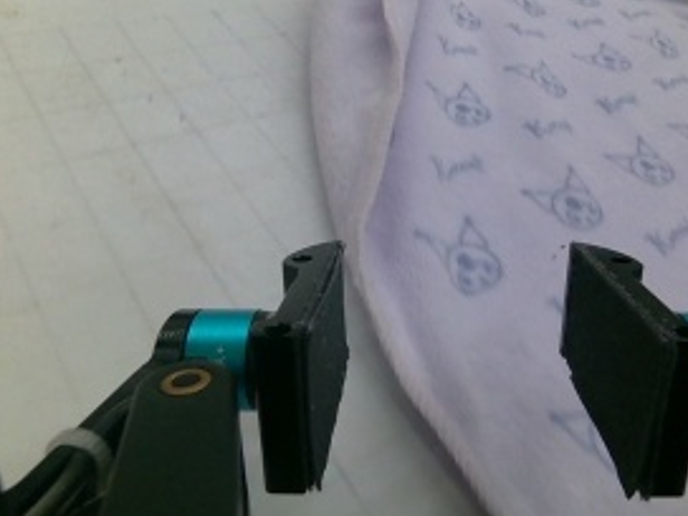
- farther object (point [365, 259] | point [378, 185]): Point [378, 185]
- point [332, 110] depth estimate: 20.0cm
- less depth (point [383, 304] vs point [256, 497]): Point [256, 497]
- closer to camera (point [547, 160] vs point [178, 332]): Point [178, 332]
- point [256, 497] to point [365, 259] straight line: 6.8cm
